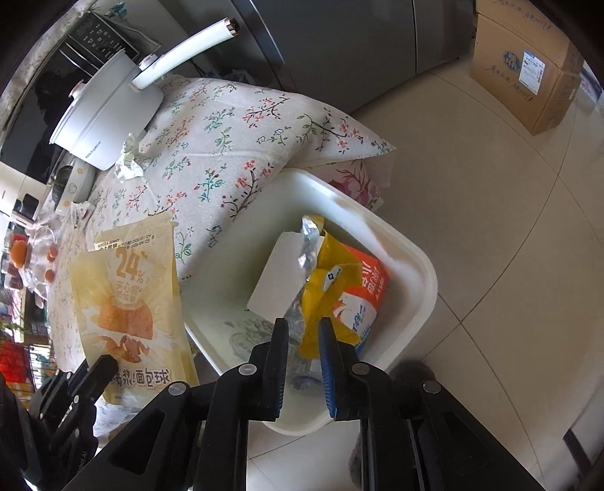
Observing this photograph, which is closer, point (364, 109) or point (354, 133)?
point (354, 133)

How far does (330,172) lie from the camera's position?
0.850 ft

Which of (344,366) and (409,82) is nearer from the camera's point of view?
(344,366)

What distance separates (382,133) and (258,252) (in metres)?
0.451

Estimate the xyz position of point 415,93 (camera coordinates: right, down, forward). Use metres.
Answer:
(0.337, -0.519, 0.495)

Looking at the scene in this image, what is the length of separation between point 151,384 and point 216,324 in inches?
6.26

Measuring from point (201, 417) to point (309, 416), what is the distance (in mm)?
175

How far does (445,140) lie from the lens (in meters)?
0.448

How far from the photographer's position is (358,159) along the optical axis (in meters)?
0.271

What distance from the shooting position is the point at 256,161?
19.5 cm

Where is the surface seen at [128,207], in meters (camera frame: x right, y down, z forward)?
(-0.257, -0.086, 0.263)

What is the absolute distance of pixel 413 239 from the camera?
43.4 centimetres

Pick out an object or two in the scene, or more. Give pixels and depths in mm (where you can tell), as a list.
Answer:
- bin (412,257): 190 mm
- orange-and-white box (372,287): 221 mm
- yellow foil snack bag (328,287)

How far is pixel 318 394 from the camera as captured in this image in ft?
0.812

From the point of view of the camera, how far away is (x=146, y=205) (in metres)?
0.243

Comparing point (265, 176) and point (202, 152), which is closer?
point (265, 176)

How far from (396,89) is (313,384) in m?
0.771

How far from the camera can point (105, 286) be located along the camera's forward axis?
0.417 feet
